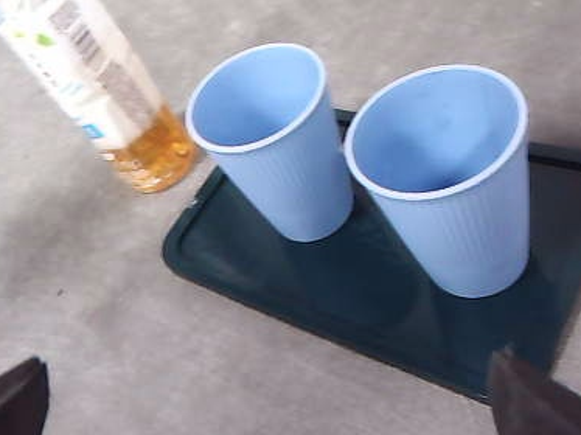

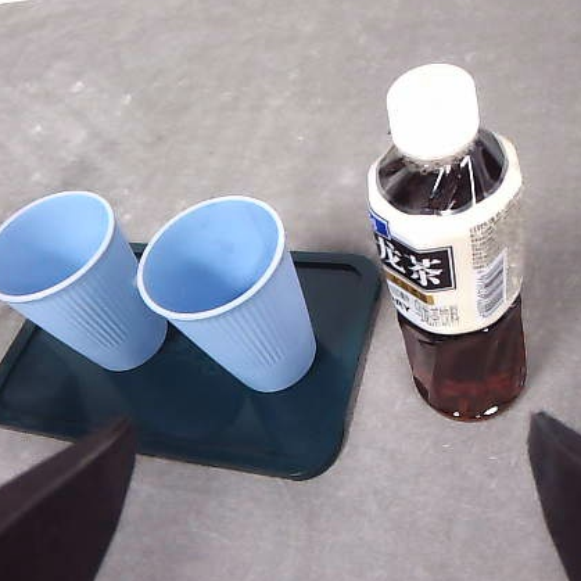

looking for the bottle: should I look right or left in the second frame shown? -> right
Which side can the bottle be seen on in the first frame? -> left
